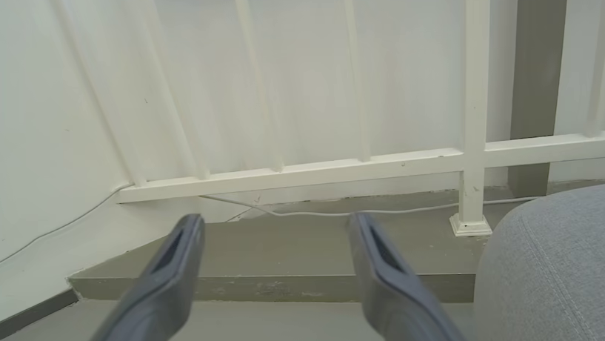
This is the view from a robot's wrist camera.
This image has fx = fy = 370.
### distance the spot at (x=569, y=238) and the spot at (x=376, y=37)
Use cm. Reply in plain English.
The Euclidean distance from the spot at (x=569, y=238) to the spot at (x=376, y=37) measures 66.2 cm.

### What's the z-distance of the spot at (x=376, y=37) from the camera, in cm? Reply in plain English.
Relative to the camera, the spot at (x=376, y=37) sits at a depth of 89.7 cm.

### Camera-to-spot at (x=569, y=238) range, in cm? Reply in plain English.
The distance between the lens and the spot at (x=569, y=238) is 35.6 cm.

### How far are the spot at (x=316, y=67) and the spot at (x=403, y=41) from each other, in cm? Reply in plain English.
As the crow flies, the spot at (x=316, y=67) to the spot at (x=403, y=41) is 21.3 cm.

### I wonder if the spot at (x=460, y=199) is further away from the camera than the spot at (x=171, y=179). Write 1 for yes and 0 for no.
0

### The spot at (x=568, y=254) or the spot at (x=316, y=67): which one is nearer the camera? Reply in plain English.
Of the spot at (x=316, y=67) and the spot at (x=568, y=254), the one nearer the lens is the spot at (x=568, y=254).

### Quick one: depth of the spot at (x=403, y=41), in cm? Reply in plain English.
The distance between the lens and the spot at (x=403, y=41) is 89.4 cm.

